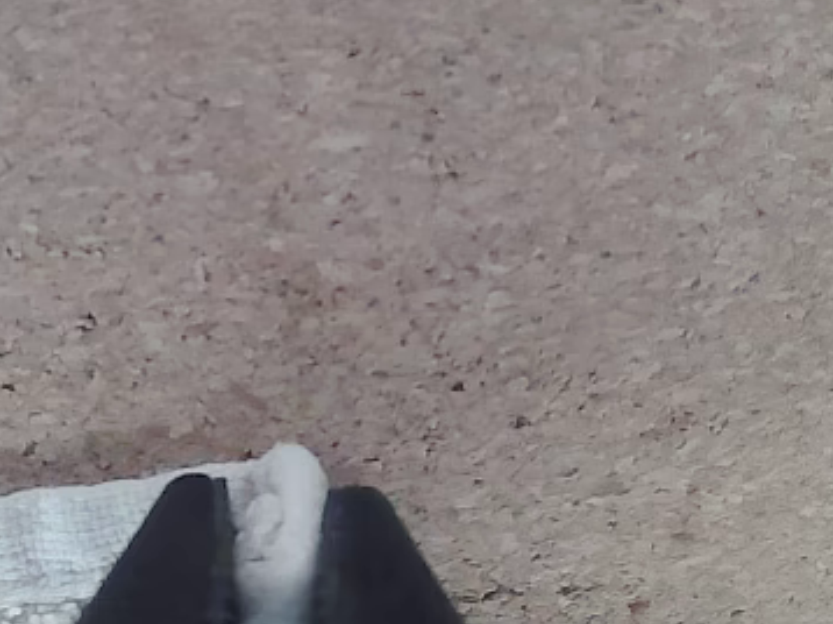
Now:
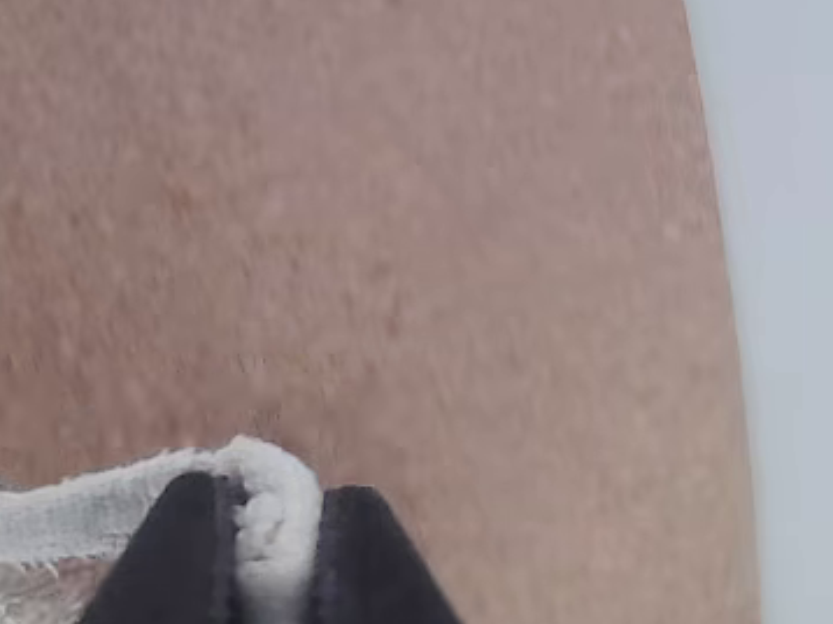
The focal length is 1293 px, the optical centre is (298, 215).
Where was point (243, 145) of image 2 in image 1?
[380, 123]
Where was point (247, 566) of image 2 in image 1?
moved
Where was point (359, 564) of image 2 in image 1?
on the gripper
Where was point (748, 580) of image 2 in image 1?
out of view
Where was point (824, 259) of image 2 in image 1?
out of view
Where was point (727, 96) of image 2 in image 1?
out of view
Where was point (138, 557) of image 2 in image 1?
on the gripper
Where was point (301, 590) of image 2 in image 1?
moved
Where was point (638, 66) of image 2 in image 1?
out of view
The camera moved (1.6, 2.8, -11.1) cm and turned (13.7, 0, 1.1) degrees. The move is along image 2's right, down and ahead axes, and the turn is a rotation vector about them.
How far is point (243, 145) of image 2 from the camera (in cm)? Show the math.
Same point in image 1: (380, 123)
Lens distortion: small
Corrected for the turn = (380, 123) rotated by (-13.7, 0, -1.1) degrees = (382, 433)
Parallax in y = 433 - 145 = 288 px
Pixels from centre = 433 - 215 = 218 px
Depth = (focal length * move down - pixels from centre * move ahead) / parallax = (1293 * 2.8 - 218 * (-11.1)) / 288 = (3620.4 - (-2419.8)) / 288 = 6040.2 / 288 = 21.0 cm
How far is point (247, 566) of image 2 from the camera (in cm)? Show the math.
Same point in image 1: it moved, so can't triangulate
Estimated depth ~ 9.4 cm
